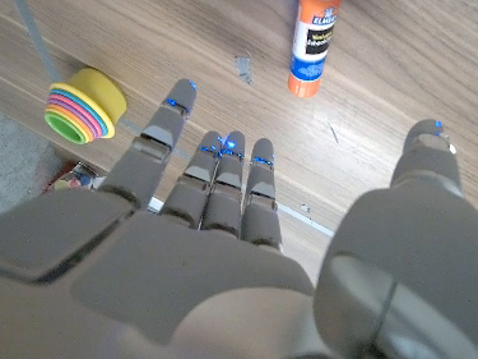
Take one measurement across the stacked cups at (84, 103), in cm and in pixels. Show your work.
Physical span ≈ 9.2 cm
Edges: (67, 139), (101, 71)
Span in pixels = √((101 − 67)² + (139 − 71)²) = 76 px
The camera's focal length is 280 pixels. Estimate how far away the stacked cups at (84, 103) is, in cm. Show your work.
Distance from the camera = focal length × physical span ÷ span in pixels = 280 × 9.2 ÷ 76 = 33.9 cm
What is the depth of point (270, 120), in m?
0.31
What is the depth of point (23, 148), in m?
0.74
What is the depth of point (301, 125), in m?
0.30
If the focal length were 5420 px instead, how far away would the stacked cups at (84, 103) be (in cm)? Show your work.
Distance from the camera = focal length × physical span ÷ span in pixels = 5420 × 9.2 ÷ 76 = 656.1 cm
